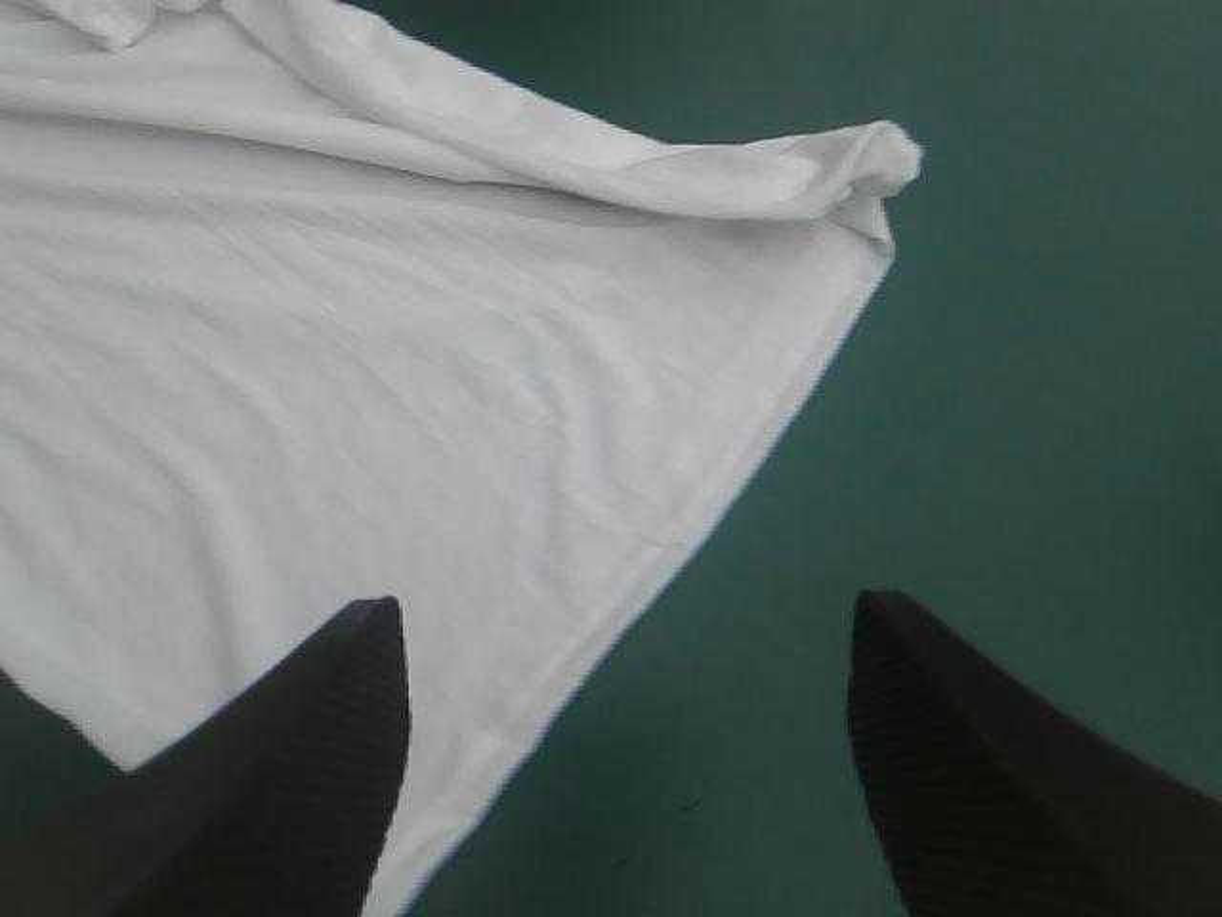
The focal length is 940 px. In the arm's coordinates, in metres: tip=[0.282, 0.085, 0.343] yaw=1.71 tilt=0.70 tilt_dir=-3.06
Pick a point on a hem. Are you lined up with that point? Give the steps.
Hem: at (764, 423)
Where the gripper would land if lowered straight down: (573, 716)
Gap right in the image ≈ 0.080 m
Gap up in the image ≈ 0.122 m
Image right, in the arm's axes = (cos(yaw), sin(yaw)) = (cos(1.71), sin(1.71)) = (-0.139, 0.990)
Image up, in the arm's axes = (-sin(yaw), cos(yaw)) = (-0.990, -0.139)
Move = gap right × image right + gap up × image up = 0.080 × (-0.139, 0.990) + 0.122 × (-0.990, -0.139) = (-0.132, 0.062) m
Target = tip + move = (0.282, 0.085) + (-0.132, 0.062) = (0.150, 0.147) m
Distance to move = √((-0.132)² + 0.062²) = 0.146 m
Lined up (within 0.02 m)? 0.146 ≥ 0.02, so no
